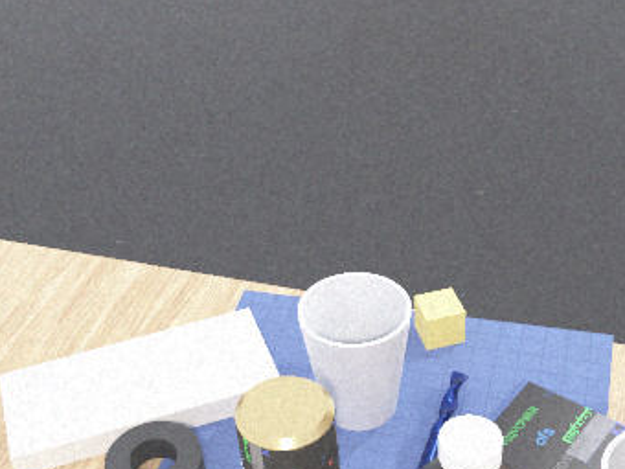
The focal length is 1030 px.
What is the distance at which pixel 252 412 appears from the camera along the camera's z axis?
0.54m

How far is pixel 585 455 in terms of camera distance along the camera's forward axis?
0.63 m

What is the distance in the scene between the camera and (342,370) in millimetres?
655

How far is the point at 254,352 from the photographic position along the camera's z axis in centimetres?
73.7

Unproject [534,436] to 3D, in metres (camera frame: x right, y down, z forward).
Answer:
(0.138, 0.127, 0.648)

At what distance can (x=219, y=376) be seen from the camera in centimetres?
72.0

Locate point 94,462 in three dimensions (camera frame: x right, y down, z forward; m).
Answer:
(-0.148, 0.155, 0.691)

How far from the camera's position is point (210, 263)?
212.7cm

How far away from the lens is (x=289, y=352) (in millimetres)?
765

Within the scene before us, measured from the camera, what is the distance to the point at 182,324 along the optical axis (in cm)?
79.9

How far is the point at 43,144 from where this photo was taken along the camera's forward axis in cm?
256.3

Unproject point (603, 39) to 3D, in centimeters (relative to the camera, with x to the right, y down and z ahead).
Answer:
(76.2, -50.9, 277.9)
